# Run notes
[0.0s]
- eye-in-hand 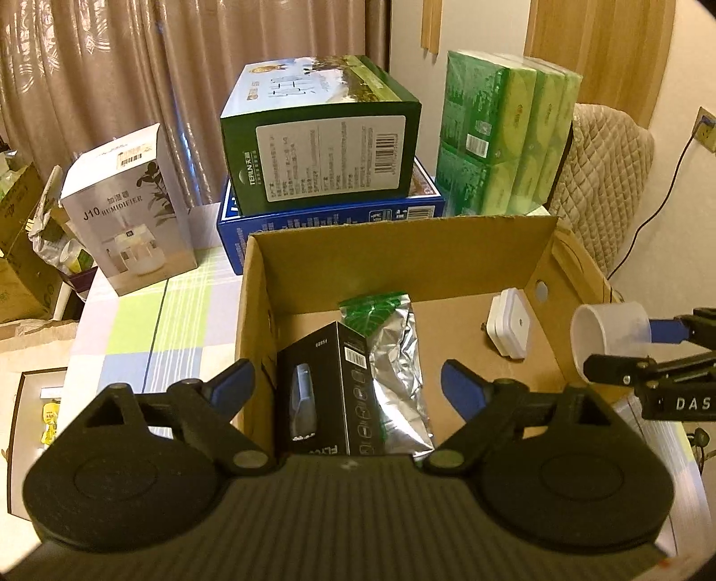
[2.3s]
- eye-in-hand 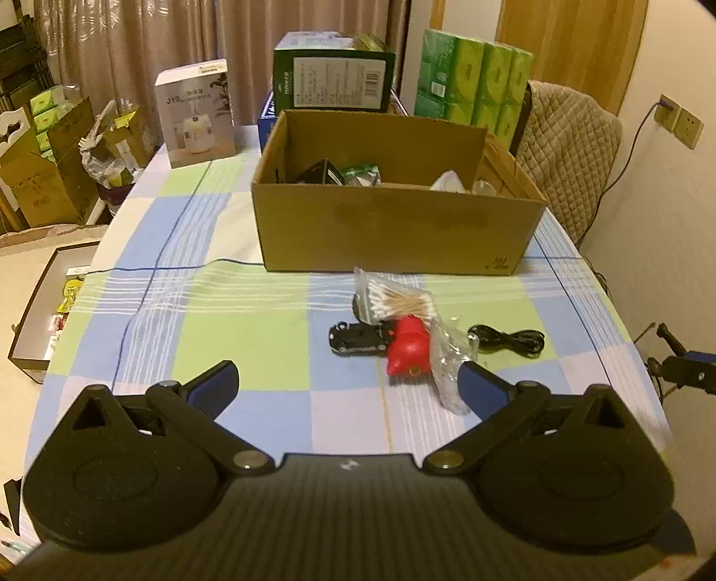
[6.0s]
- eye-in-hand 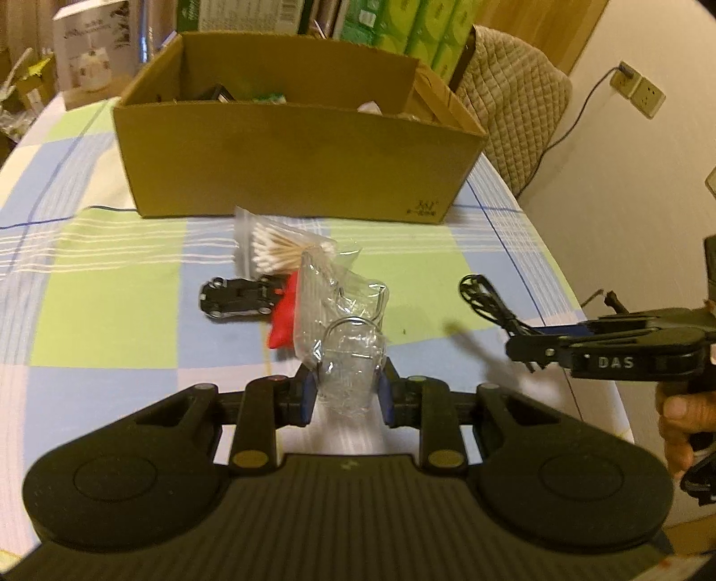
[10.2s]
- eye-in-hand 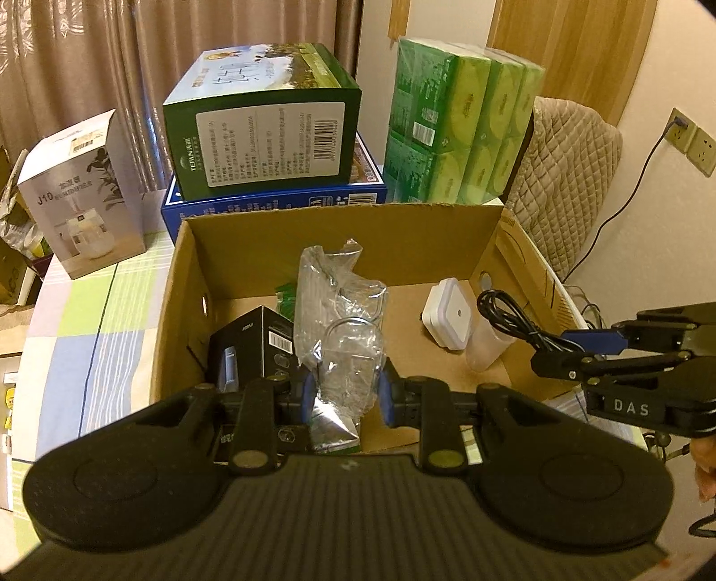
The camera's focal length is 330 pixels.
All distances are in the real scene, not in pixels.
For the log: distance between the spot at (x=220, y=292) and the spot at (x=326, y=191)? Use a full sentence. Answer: The spot at (x=220, y=292) and the spot at (x=326, y=191) sit about 17.1 cm from each other.
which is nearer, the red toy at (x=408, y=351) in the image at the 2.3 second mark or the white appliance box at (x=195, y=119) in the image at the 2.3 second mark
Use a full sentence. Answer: Between the red toy at (x=408, y=351) in the image at the 2.3 second mark and the white appliance box at (x=195, y=119) in the image at the 2.3 second mark, the one closer to the camera is the red toy.
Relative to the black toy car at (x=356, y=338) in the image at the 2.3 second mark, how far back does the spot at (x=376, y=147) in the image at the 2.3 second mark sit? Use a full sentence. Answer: The depth of the spot at (x=376, y=147) in the image at the 2.3 second mark minus the depth of the black toy car at (x=356, y=338) in the image at the 2.3 second mark comes out to 16.5 cm.
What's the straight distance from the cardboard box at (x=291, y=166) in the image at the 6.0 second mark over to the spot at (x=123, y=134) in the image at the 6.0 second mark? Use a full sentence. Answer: Measured in 3D, the distance from the cardboard box at (x=291, y=166) in the image at the 6.0 second mark to the spot at (x=123, y=134) in the image at the 6.0 second mark is 15.2 cm.
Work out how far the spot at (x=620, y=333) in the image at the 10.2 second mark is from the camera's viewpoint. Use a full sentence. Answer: The distance between the lens and the spot at (x=620, y=333) in the image at the 10.2 second mark is 16.9 cm.
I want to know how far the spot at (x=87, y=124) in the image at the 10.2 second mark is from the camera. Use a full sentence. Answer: From the lens, the spot at (x=87, y=124) in the image at the 10.2 second mark is about 30.0 cm away.
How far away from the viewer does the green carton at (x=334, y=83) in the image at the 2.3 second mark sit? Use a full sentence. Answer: The green carton at (x=334, y=83) in the image at the 2.3 second mark lies at roughly 48.9 cm from the camera.
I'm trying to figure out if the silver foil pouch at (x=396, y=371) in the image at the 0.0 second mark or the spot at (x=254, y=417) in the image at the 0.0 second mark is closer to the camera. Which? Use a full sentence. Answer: In the comparison between the silver foil pouch at (x=396, y=371) in the image at the 0.0 second mark and the spot at (x=254, y=417) in the image at the 0.0 second mark, the closer to the camera is the spot at (x=254, y=417) in the image at the 0.0 second mark.
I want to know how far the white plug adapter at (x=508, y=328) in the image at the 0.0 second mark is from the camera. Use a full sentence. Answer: The distance from the camera to the white plug adapter at (x=508, y=328) in the image at the 0.0 second mark is 31.5 cm.
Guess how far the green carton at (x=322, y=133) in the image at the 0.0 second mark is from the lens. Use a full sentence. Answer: Looking through the camera, the green carton at (x=322, y=133) in the image at the 0.0 second mark is about 30.8 cm away.
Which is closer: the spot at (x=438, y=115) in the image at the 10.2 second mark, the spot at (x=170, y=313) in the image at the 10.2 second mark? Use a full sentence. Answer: Of the spot at (x=170, y=313) in the image at the 10.2 second mark and the spot at (x=438, y=115) in the image at the 10.2 second mark, the one nearer the lens is the spot at (x=170, y=313) in the image at the 10.2 second mark.
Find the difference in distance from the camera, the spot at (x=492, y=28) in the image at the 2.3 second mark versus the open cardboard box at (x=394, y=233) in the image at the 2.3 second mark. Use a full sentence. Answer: The offset in depth of the spot at (x=492, y=28) in the image at the 2.3 second mark relative to the open cardboard box at (x=394, y=233) in the image at the 2.3 second mark is 20.0 cm.
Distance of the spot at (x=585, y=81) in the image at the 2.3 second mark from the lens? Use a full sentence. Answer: The spot at (x=585, y=81) in the image at the 2.3 second mark is at a depth of 62.0 cm.
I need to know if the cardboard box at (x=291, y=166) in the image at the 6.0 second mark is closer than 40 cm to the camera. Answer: yes
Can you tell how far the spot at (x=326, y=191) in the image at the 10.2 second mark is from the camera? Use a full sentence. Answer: The camera's distance to the spot at (x=326, y=191) in the image at the 10.2 second mark comes out to 38.3 cm.
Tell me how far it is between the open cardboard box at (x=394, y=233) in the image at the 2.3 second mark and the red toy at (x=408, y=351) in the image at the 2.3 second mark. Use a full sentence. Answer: The real-world distance between the open cardboard box at (x=394, y=233) in the image at the 2.3 second mark and the red toy at (x=408, y=351) in the image at the 2.3 second mark is approximately 13.5 cm.
